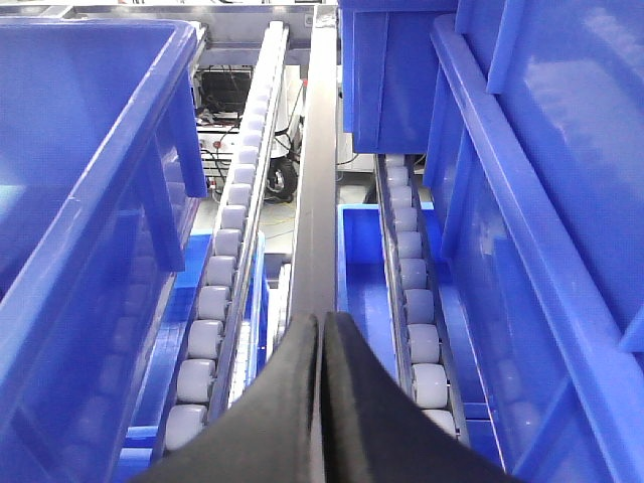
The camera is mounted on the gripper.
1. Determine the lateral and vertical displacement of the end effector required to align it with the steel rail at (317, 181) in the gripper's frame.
0.1 cm right, then 6.8 cm down
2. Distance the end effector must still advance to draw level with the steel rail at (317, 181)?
38.3 cm
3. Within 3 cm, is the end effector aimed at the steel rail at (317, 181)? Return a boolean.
False
